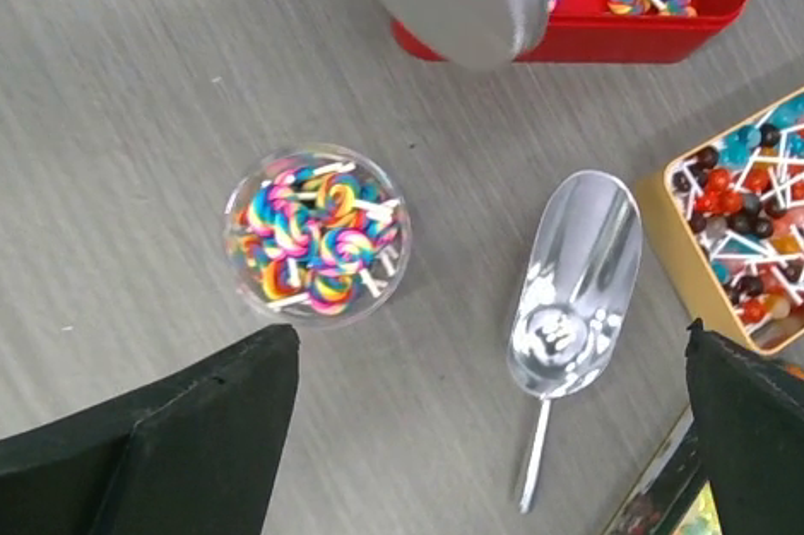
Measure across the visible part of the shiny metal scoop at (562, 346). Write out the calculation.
Physical size ≈ 18.2 cm
Opposite edges: (520, 506), (607, 175)
Size in the image = √((607 − 520)² + (506 − 175)²) = 342 px
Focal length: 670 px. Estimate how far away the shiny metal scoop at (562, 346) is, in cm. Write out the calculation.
Depth = focal length × physical size / size in the image = 670 × 18.2 / 342 = 35.7 cm
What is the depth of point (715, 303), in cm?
35.1
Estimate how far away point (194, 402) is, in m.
0.100
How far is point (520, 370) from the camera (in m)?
0.336
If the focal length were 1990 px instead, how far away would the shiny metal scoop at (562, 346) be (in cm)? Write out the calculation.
Depth = focal length × physical size / size in the image = 1990 × 18.2 / 342 = 105.9 cm
